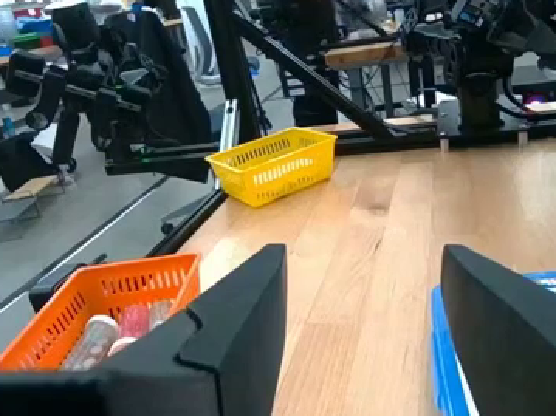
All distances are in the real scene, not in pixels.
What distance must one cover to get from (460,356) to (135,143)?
0.89 m

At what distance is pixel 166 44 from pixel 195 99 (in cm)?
26.4

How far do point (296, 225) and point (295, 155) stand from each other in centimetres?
11.2

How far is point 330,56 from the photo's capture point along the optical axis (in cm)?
176.0

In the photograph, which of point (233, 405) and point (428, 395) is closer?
point (233, 405)

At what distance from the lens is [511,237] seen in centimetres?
45.8

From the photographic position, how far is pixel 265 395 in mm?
86

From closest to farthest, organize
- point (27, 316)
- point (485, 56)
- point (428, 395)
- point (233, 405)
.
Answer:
point (233, 405)
point (428, 395)
point (485, 56)
point (27, 316)

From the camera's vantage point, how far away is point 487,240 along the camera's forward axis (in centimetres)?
46.1

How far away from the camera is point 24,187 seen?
11.862ft

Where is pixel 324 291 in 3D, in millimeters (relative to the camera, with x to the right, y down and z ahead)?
(42, 73, 444)

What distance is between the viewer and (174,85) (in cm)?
212.8

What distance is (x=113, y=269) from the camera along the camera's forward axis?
1.456 ft

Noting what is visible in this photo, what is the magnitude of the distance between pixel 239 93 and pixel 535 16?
0.44m

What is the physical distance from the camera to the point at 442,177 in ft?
2.05

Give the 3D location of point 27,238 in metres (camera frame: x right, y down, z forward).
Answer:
(-1.553, 0.189, 3.282)

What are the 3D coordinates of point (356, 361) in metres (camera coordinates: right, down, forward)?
(0.056, 0.108, 0.355)

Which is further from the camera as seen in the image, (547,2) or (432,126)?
(432,126)

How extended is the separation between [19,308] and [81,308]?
230.9 centimetres

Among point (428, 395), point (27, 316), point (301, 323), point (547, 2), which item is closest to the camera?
point (428, 395)

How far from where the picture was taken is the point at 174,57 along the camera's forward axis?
211.0 cm

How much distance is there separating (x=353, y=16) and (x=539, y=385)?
1.97 m

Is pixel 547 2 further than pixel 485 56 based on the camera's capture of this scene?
No
